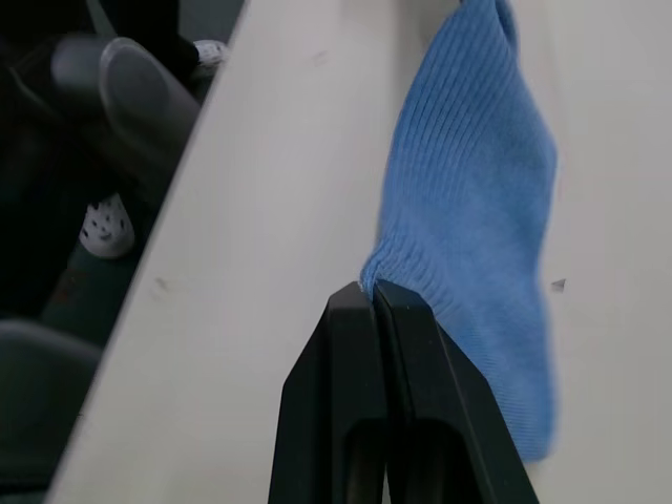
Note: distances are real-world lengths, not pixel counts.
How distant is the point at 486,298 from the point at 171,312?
105mm

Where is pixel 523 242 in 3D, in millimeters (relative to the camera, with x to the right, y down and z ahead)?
(67, -3, 144)

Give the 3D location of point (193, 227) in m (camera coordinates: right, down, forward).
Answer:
(-0.053, -0.009, 0.153)

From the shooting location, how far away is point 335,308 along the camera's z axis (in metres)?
0.075

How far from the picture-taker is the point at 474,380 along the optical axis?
6.5 cm

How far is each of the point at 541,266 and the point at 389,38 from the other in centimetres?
13.3

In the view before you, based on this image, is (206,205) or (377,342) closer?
(377,342)

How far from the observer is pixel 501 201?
0.144 m

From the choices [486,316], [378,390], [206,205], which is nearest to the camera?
[378,390]

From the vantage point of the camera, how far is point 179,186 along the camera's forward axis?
0.523ft

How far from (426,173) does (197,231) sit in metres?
0.085

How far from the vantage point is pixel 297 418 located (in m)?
0.061

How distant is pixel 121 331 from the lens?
0.136m

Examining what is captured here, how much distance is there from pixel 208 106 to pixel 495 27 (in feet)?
0.381

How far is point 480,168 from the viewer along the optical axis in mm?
142

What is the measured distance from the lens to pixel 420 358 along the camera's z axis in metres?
0.065

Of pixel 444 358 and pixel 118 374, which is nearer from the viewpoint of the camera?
pixel 444 358

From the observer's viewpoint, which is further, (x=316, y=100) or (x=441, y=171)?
(x=316, y=100)

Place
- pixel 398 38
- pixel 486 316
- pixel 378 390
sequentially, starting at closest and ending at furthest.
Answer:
pixel 378 390 < pixel 486 316 < pixel 398 38

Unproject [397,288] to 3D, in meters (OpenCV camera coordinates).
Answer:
(0.013, 0.008, 0.086)

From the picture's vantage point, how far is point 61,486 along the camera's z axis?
0.390 feet

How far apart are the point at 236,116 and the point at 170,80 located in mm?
256
